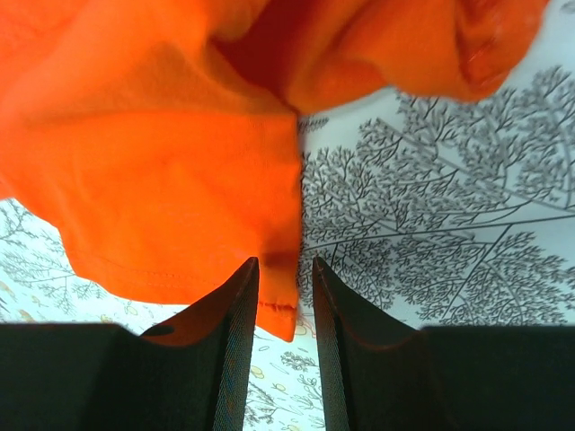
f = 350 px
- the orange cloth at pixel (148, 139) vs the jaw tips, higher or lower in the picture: Higher.
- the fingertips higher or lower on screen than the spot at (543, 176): Lower.
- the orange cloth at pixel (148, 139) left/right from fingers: Left 5.3 cm.
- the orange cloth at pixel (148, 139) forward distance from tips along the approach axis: 3.0 cm.
